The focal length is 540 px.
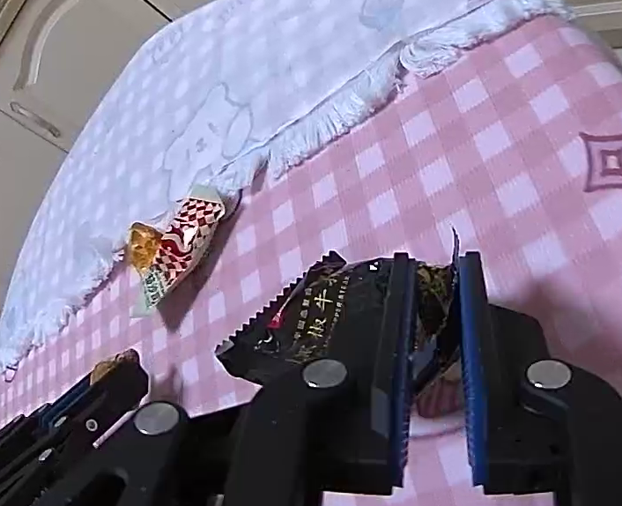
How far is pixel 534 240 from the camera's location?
0.157m

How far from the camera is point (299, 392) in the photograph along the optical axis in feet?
0.276

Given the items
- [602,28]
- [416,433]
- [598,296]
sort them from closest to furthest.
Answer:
[598,296] → [416,433] → [602,28]

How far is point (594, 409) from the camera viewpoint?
0.071m

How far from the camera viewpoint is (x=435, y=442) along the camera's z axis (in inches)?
6.32

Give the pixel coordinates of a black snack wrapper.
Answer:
(319, 323)

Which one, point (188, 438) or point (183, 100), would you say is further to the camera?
point (183, 100)

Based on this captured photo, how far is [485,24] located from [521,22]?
0.050 ft

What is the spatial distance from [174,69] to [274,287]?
8.65 inches

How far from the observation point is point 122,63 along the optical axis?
1223 millimetres

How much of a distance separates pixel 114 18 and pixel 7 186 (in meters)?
0.474

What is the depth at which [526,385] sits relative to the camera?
0.080 m

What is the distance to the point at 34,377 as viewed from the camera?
0.380 metres

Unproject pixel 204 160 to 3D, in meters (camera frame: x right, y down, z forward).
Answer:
(-0.060, -0.049, 0.297)

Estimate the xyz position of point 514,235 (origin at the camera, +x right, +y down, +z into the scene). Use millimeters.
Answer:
(63, -4, 162)

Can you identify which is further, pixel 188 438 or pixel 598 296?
pixel 598 296

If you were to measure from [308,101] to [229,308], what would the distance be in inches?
4.07

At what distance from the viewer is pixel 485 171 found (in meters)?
0.177
